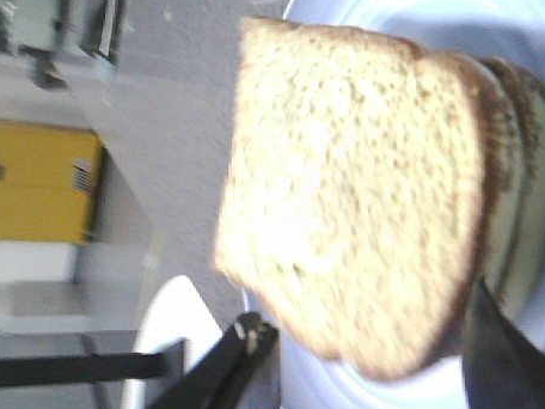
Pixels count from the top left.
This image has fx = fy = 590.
**how far ahead along the gripper direction is the bread at (373, 193)
Report lengths in cm.**
6.7 cm

**on the wrist cam picture how far up or down is the bread at (373, 193) from where the fingers aim
Report lengths in cm.**
0.9 cm up

**I need to line up with the bread at (373, 193). How far sideways? Report lengths in cm.**
0.2 cm right

